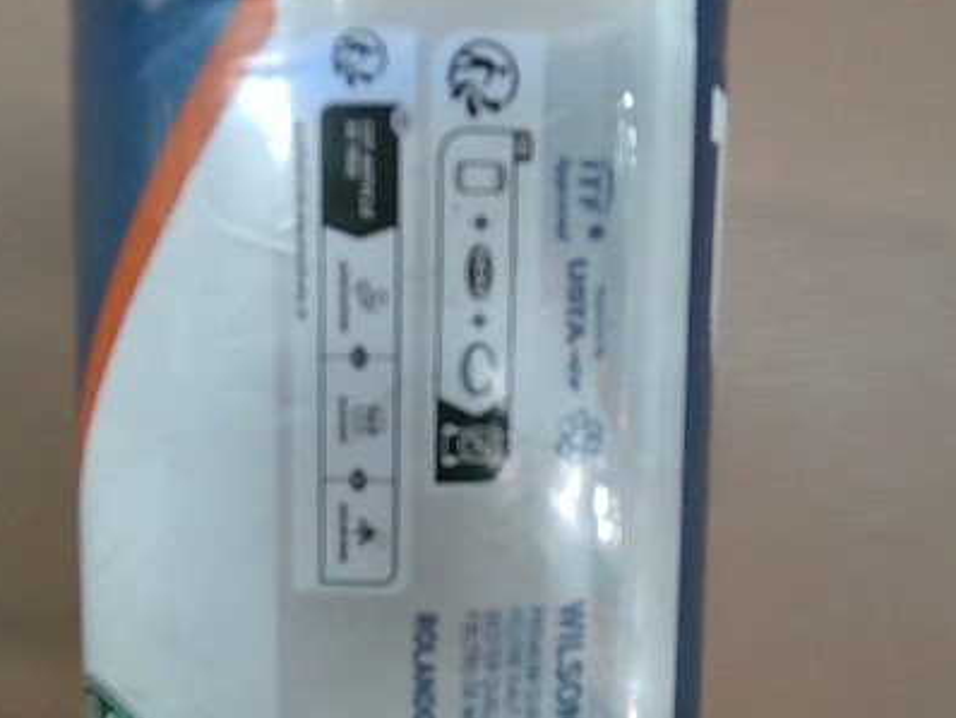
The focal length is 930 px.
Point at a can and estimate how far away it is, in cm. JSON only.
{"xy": [399, 99], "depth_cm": 8.0}
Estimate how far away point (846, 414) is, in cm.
23.3
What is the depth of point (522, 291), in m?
0.084
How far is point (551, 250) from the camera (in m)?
0.084
